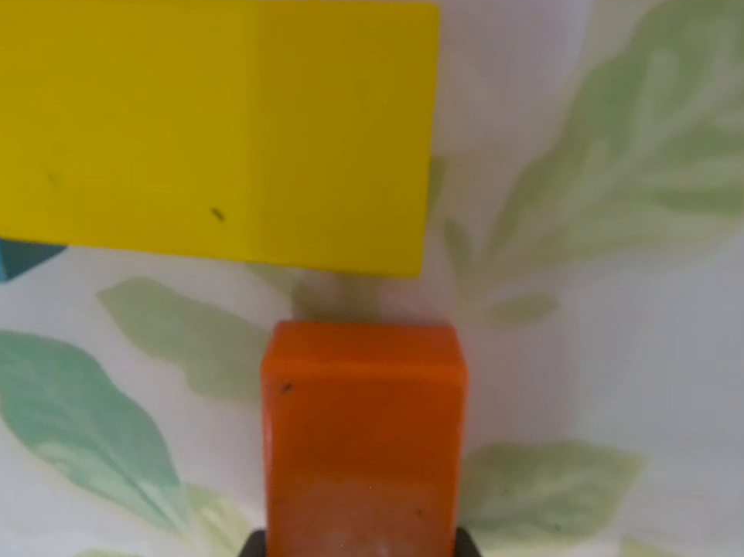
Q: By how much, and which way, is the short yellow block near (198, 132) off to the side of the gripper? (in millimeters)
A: left 20
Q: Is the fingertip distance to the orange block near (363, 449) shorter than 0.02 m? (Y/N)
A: N
